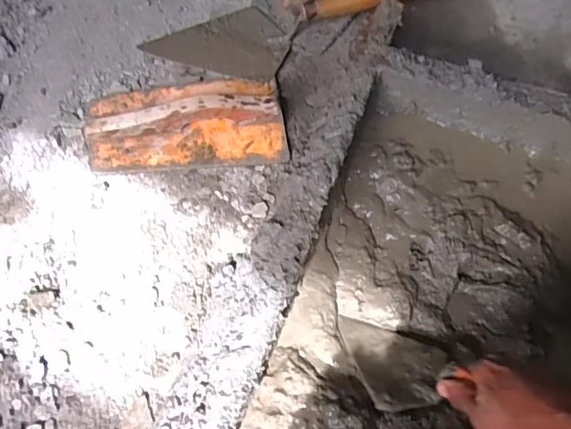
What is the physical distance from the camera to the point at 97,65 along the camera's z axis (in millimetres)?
780

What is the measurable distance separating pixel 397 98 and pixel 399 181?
116mm

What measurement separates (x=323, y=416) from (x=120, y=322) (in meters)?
0.277

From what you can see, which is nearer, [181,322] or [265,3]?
[181,322]

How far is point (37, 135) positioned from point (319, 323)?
1.613 feet

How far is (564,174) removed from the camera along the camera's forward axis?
669mm

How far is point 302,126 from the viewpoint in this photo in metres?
0.729

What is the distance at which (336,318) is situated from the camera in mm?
592

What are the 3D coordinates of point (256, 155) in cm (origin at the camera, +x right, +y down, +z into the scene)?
(-4.0, -8.1, 69.3)

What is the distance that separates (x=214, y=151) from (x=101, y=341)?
0.286m

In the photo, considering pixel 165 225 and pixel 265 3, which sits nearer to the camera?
pixel 165 225

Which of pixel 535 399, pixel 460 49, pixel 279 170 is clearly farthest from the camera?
pixel 460 49

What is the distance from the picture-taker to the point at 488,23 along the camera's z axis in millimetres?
817

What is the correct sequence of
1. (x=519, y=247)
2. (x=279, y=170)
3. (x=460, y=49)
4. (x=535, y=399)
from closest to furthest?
(x=535, y=399), (x=519, y=247), (x=279, y=170), (x=460, y=49)

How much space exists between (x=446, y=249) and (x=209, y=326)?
1.002 ft

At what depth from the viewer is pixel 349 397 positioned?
52.9 centimetres

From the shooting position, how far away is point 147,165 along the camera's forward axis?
0.682 meters

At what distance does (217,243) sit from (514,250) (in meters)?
0.374

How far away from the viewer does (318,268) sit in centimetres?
61.3

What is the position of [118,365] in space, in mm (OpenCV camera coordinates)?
(-201, 181, 601)

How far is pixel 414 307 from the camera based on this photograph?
1.966 ft

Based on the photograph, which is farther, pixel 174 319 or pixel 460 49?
pixel 460 49

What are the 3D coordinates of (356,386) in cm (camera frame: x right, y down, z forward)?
(7.6, 18.5, 53.8)
